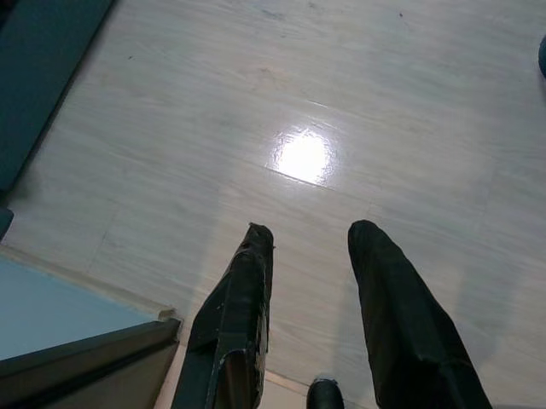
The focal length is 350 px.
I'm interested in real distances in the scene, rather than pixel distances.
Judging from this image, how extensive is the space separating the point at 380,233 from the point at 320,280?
1.924 ft

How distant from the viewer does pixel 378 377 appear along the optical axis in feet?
0.237

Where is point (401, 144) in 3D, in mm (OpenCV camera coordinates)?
(258, -119, 708)

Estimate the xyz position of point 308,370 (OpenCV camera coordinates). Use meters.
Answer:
(0.061, 0.307, 0.631)

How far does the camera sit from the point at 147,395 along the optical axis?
580mm

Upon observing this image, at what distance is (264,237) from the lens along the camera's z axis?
0.097 m

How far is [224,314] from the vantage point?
0.217 ft

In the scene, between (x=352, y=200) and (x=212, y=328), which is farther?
(x=352, y=200)

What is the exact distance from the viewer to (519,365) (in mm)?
611

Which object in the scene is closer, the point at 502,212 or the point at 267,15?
the point at 502,212

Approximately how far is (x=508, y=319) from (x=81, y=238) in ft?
2.741

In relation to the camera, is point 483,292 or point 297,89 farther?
point 297,89

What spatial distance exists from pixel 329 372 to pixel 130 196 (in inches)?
20.52

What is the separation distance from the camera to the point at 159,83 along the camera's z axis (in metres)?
0.806

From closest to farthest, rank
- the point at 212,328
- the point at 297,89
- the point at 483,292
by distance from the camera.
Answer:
the point at 212,328 → the point at 483,292 → the point at 297,89

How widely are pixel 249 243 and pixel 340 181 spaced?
62.2 cm

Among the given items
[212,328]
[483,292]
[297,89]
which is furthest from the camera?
[297,89]

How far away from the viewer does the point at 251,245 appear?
0.090 metres

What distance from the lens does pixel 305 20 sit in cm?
80.0

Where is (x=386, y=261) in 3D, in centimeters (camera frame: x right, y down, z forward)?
(2.5, 1.3, 8.0)

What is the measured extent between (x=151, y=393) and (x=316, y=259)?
0.375 m

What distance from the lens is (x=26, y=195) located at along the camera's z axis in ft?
2.451

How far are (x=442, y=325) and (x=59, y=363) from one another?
1.204 ft
